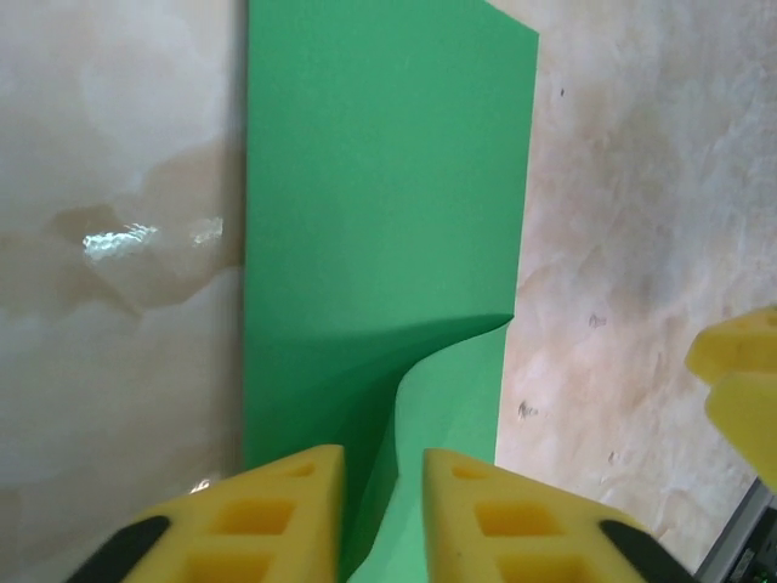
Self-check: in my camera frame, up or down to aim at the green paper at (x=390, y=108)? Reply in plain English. Shift up, then it points at the green paper at (x=390, y=108).
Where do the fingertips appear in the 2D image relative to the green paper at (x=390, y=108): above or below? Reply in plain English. In the 2D image, the fingertips are below the green paper at (x=390, y=108).
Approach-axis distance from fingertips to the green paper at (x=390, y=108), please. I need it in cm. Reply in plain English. About 5.4 centimeters along the axis.
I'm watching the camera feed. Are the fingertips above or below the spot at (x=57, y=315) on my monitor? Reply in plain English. In the photo, the fingertips are below the spot at (x=57, y=315).
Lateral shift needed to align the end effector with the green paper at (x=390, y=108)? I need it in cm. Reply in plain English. Close to 0.1 centimeters to the right.
